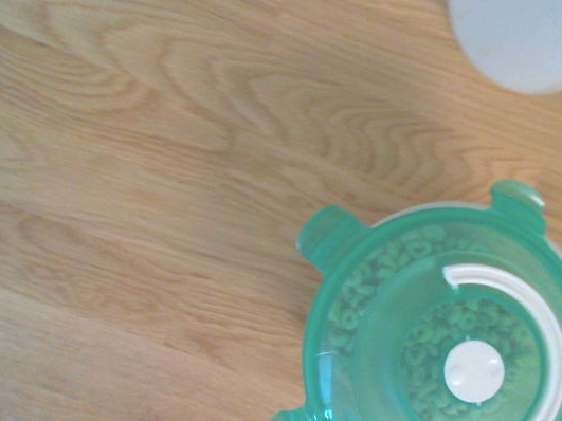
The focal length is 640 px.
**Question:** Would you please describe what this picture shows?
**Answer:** A round container with a translucent green lid and small pieces visible inside sits on a wood-grain surface, with part of a whitish rounded object at the top right.

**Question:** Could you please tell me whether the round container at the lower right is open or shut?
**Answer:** Shut, with its lid on

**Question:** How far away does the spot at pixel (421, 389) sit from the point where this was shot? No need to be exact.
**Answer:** 302mm

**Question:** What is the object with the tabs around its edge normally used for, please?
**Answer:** Storing food

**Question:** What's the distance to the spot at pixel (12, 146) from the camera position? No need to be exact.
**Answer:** 400mm

